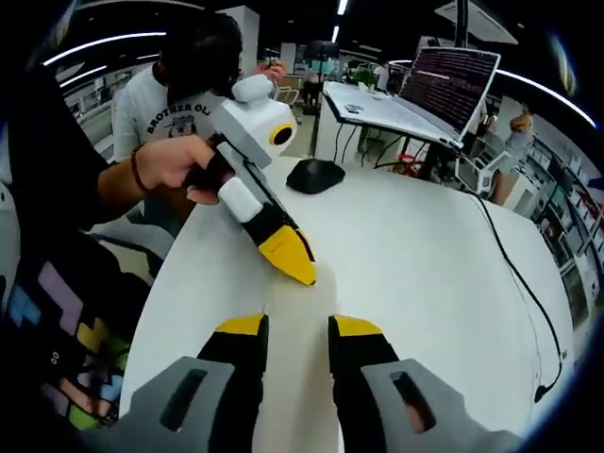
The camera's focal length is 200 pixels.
How far is the point at [258, 201] from me, looking through this camera?
Answer: 0.140 meters.
Tell me whether the point at [152, 182] is closer to the camera than the point at [390, 177].
Answer: Yes.
Can you measure the point at [258, 201] to the point at [425, 243]?
Answer: Somewhere around 0.231 meters.
In this image, is the point at [354, 198] over 0.21 meters away from the camera?
Answer: Yes.
